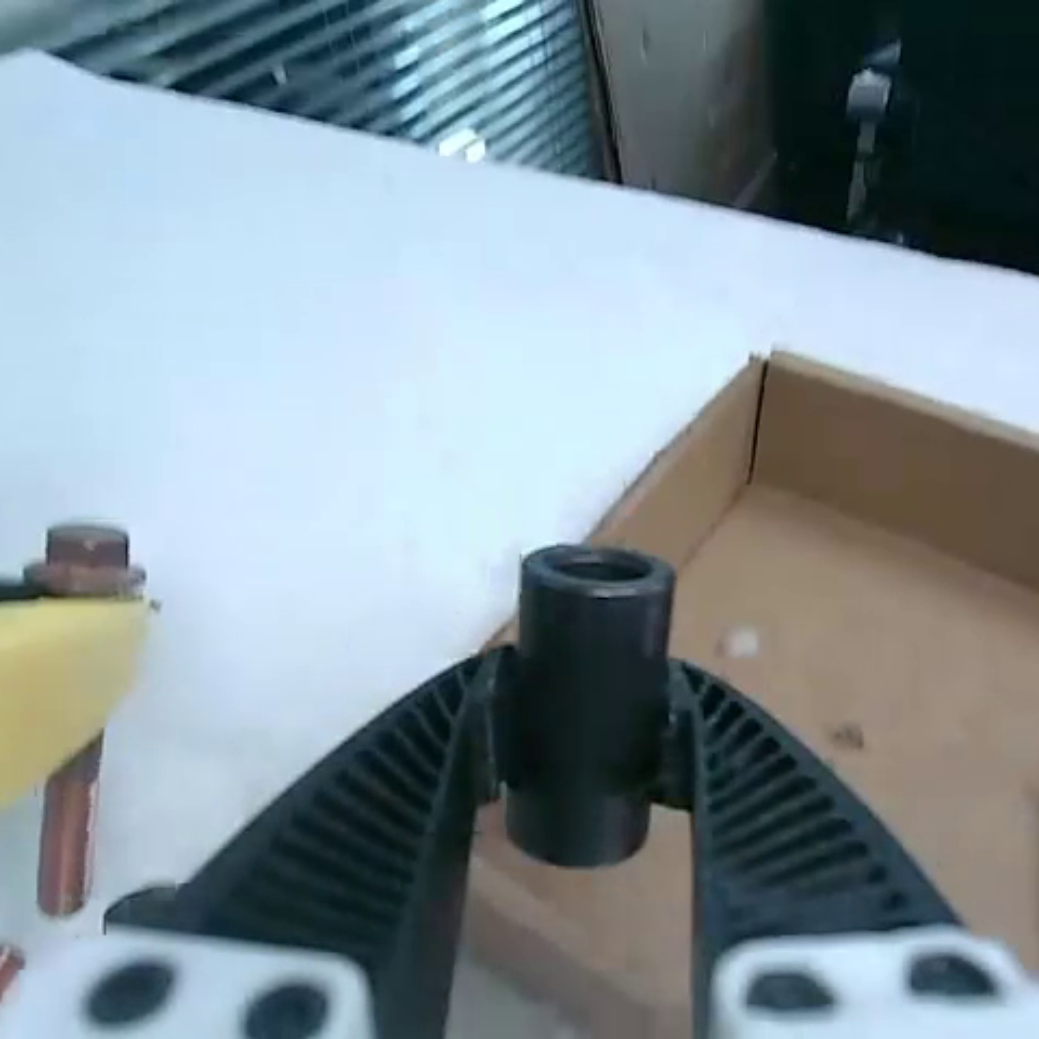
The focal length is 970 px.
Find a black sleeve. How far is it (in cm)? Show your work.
Position in the image: (592, 689)
Edge pixels: (578, 867), (601, 548)
Span in pixels = √((601 - 578)² + (867 - 548)²) = 320 px
Real span ≈ 4.0 cm
Distance = focal length × real span / span in pixels = 970 × 4.0 / 320 = 12.1 cm
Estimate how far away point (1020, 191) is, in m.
0.610
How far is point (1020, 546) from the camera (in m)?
0.231
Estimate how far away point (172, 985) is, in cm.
7.3
